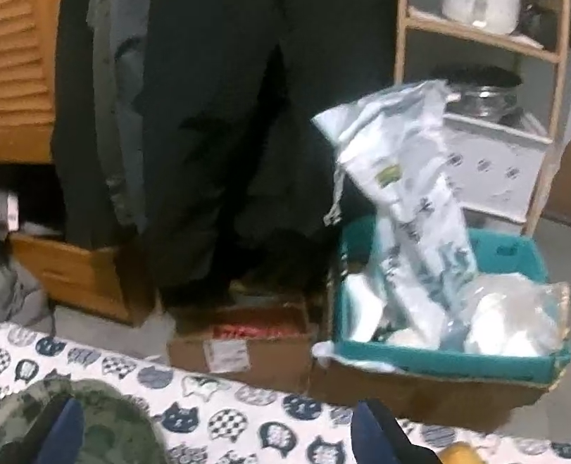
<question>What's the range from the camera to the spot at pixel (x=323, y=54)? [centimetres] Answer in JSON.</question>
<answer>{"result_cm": 55.1}</answer>
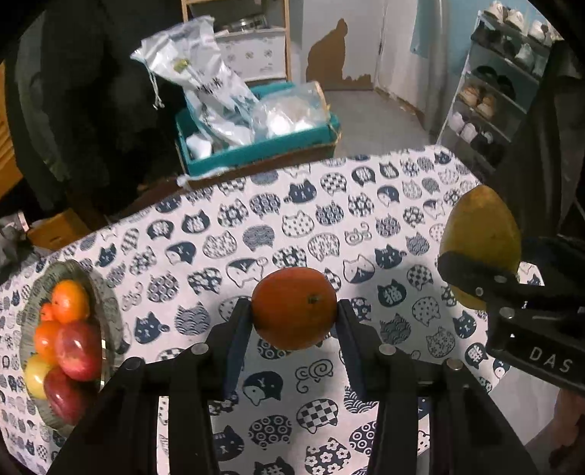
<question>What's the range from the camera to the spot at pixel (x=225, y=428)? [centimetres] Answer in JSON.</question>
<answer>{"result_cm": 16.0}</answer>
